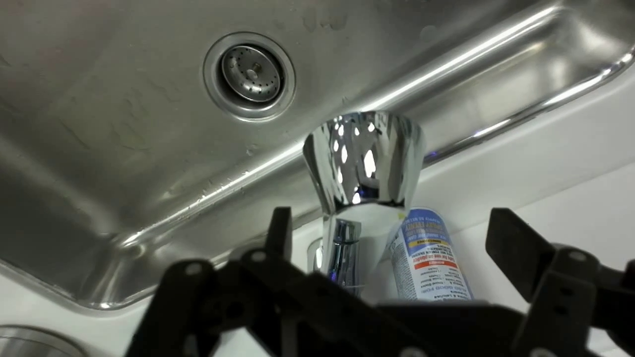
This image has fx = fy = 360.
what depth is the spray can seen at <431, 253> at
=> 363 millimetres
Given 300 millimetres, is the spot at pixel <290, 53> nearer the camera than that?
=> no
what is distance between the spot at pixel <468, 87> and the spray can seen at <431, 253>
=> 181 millimetres
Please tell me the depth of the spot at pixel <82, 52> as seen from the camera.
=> 428 millimetres
